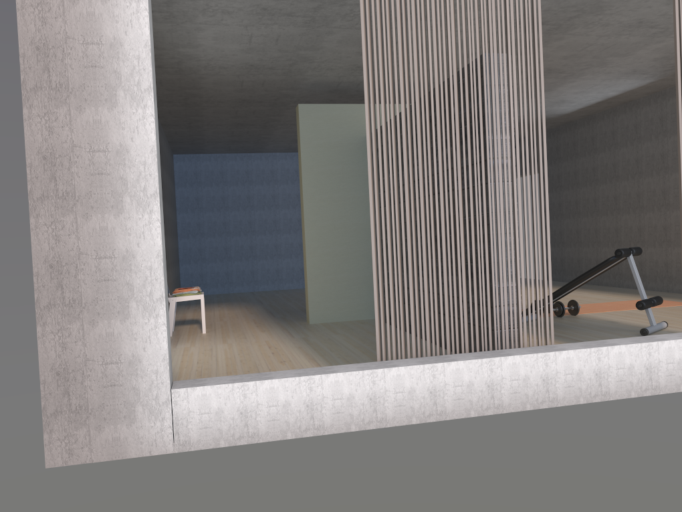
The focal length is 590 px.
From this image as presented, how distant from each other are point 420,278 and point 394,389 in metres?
0.64

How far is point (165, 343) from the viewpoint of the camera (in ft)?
9.38

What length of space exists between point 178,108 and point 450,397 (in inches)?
234

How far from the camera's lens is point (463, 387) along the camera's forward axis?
320 cm

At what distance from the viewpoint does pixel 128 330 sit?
282 cm

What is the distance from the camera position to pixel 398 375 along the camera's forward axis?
312 cm

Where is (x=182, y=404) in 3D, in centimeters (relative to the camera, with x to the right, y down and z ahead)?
(-77, 72, 289)

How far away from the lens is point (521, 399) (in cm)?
328

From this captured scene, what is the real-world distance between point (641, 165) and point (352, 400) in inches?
286

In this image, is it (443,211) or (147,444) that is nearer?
(147,444)

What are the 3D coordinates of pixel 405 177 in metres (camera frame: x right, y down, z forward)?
(0.36, -0.44, 3.33)

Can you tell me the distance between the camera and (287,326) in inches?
263

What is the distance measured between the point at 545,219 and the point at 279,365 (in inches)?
313

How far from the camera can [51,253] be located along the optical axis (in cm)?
274

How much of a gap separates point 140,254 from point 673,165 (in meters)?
7.58

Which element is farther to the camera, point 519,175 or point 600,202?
point 600,202

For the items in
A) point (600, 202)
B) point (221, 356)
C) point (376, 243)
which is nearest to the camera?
point (376, 243)

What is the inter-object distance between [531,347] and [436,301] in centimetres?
64

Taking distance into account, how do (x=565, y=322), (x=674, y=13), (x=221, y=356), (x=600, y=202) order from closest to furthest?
1. (x=674, y=13)
2. (x=221, y=356)
3. (x=565, y=322)
4. (x=600, y=202)

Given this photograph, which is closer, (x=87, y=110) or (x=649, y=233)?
(x=87, y=110)

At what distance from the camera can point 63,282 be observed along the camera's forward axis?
2756 millimetres

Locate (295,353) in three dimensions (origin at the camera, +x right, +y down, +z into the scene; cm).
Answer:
(-39, 83, 507)

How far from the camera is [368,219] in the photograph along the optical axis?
6.94m
